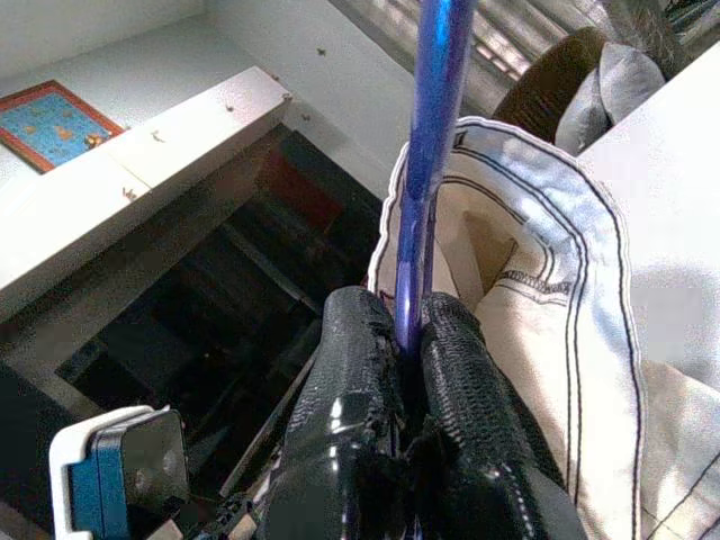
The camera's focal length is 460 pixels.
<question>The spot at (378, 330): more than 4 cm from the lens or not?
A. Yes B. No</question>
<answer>A.</answer>
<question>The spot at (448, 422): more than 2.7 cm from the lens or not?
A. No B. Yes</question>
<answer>B.</answer>
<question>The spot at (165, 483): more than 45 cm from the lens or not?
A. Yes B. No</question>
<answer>B.</answer>
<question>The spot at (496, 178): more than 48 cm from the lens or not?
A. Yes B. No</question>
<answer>B.</answer>
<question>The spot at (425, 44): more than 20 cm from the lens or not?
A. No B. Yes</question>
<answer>A.</answer>
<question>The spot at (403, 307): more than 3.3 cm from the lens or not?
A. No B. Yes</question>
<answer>B.</answer>
